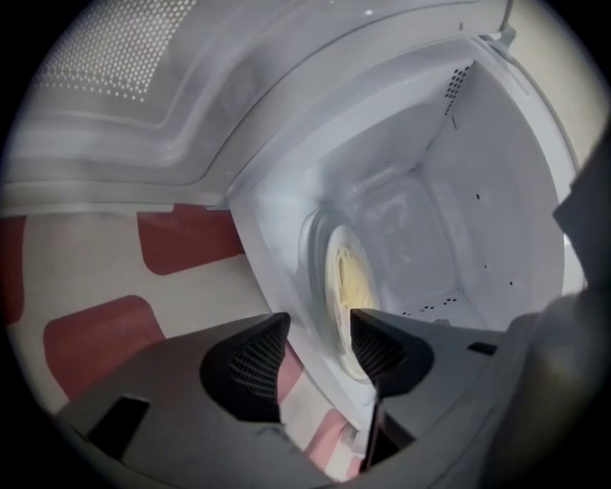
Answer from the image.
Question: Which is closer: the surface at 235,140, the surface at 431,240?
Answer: The surface at 235,140

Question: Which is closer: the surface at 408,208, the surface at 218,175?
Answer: The surface at 218,175

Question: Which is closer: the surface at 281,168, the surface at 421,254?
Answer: The surface at 281,168

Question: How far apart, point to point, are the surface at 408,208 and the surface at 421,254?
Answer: Roughly 98 mm

